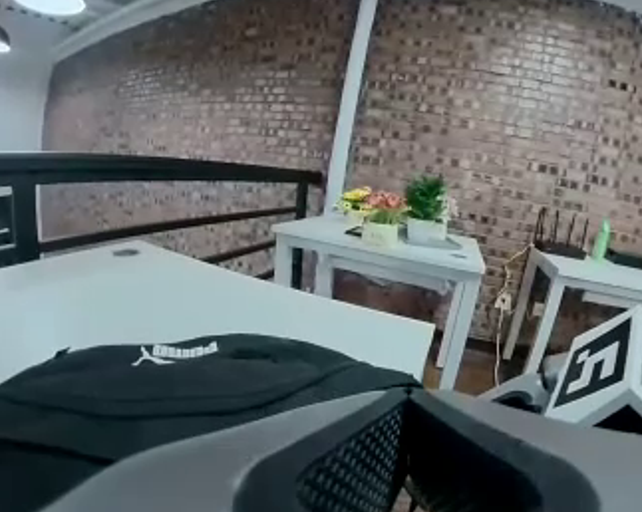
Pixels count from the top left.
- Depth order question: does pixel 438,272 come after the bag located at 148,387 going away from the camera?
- Yep.
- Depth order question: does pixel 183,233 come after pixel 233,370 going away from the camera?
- Yep.
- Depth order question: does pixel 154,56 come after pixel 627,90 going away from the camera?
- Yep.
